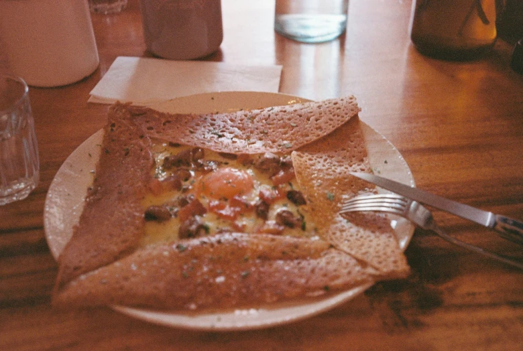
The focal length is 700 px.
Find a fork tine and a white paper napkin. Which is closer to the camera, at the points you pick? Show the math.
Fork tine: at (376, 203), depth ~ 49.1 cm
White paper napkin: at (178, 79), depth ~ 69.0 cm
Depths: 49.1 < 69.0
Answer: fork tine
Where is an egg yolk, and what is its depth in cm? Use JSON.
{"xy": [226, 183], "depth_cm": 52.4}
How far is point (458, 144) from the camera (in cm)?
61.2
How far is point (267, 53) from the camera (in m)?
0.762
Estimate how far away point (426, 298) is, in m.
0.467
